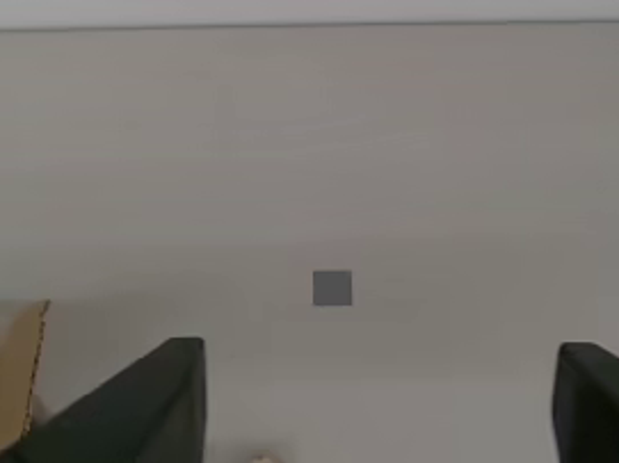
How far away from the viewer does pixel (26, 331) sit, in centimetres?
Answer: 36.5
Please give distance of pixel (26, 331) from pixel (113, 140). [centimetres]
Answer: 28.4
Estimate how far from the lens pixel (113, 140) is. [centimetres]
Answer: 62.9
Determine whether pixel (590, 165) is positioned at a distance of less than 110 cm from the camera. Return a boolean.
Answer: true
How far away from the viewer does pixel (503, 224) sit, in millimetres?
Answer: 587
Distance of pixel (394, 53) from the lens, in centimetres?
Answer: 67.2
